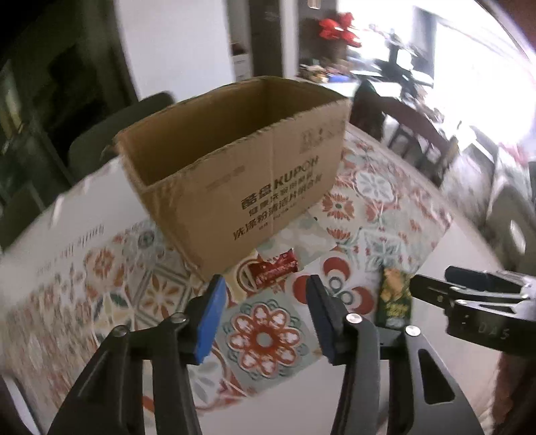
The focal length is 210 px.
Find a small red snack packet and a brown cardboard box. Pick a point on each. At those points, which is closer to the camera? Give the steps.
Small red snack packet: pixel (265, 272), depth ≈ 21.8 cm
Brown cardboard box: pixel (224, 166), depth ≈ 13.5 cm
Comparison: 13.5 < 21.8
Answer: brown cardboard box
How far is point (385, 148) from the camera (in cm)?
37.9
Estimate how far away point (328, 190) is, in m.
0.29
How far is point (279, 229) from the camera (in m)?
0.26
